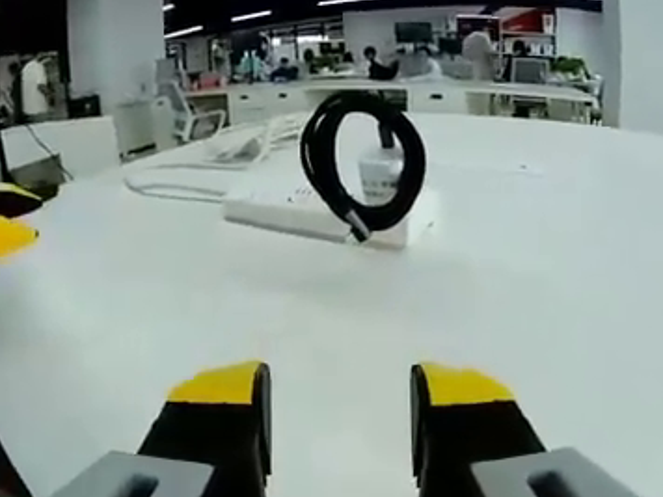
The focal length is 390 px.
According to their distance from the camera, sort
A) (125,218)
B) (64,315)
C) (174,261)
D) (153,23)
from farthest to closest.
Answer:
1. (153,23)
2. (125,218)
3. (174,261)
4. (64,315)

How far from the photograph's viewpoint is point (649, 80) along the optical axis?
5.683 feet

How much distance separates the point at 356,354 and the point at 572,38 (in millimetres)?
5780

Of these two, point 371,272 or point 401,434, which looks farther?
point 371,272

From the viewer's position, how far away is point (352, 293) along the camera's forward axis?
26.3cm

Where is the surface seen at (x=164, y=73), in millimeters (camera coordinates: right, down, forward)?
(-1741, -1752, 3498)

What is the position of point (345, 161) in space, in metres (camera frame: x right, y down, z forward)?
(0.021, -0.135, 0.597)

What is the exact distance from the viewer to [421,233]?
0.339 meters

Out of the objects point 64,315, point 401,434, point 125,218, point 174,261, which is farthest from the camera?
point 125,218

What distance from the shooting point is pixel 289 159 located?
0.624m

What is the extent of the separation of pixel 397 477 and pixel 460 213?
0.286m

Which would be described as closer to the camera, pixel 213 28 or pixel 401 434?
pixel 401 434

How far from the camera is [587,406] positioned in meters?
0.147

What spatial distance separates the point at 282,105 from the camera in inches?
111.72

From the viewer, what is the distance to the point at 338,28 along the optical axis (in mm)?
4876

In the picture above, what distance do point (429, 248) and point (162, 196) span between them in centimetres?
35.5

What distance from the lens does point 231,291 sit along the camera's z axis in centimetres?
27.3

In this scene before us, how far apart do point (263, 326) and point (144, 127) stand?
176.27 inches

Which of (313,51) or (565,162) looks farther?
(313,51)

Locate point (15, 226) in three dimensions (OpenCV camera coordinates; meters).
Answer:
(-0.233, -0.007, 0.221)

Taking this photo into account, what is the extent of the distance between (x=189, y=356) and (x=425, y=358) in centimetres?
13.1

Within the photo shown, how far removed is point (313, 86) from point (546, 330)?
2.915m

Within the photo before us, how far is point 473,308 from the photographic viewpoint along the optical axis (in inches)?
9.23
